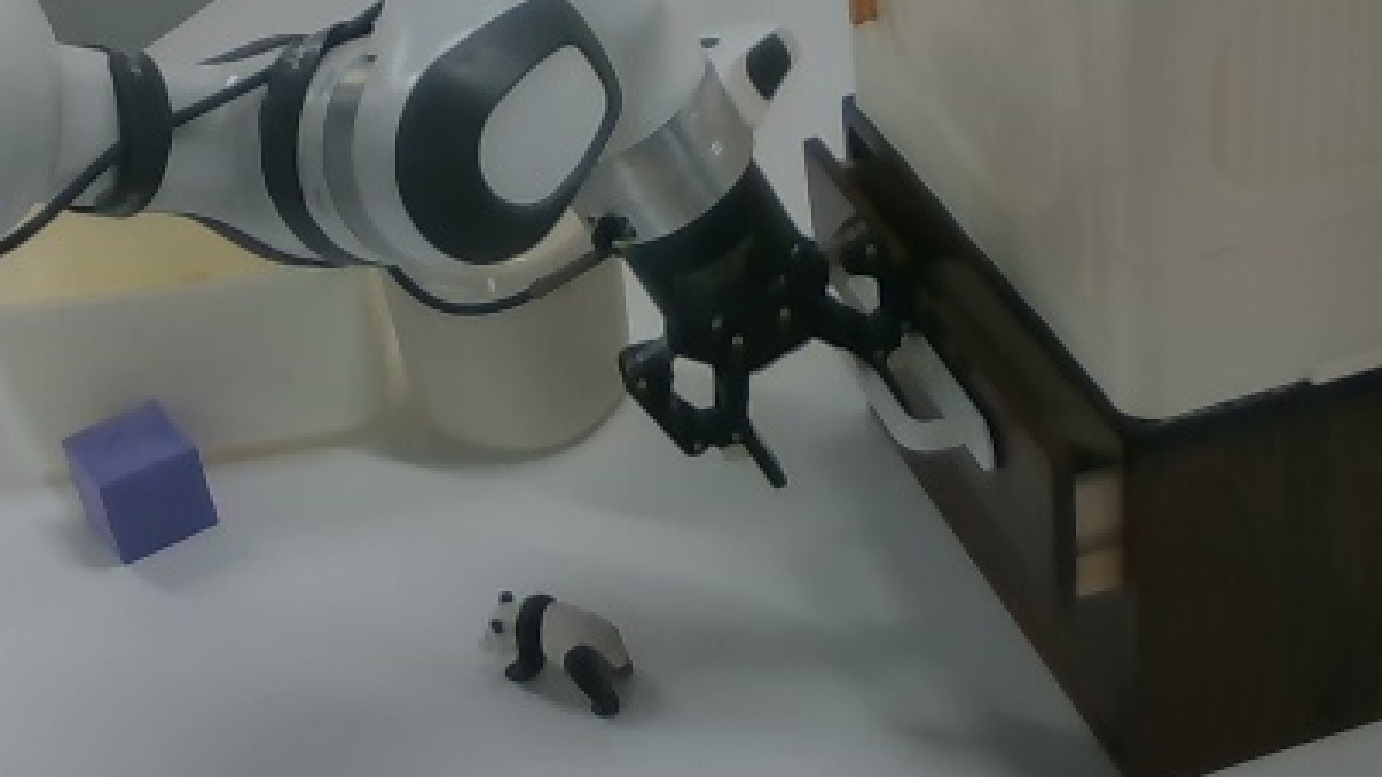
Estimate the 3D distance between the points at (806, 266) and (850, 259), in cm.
2.4
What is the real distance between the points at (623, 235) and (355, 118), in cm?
15.1
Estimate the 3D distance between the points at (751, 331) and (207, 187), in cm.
26.4
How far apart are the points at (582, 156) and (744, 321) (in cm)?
17.5
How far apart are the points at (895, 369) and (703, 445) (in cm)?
10.0
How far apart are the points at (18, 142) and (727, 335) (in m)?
0.391
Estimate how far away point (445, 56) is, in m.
0.798
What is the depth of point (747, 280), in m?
0.931
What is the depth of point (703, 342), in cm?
97.4
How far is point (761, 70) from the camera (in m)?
0.934
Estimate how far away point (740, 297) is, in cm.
93.3
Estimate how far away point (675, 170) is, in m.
0.887
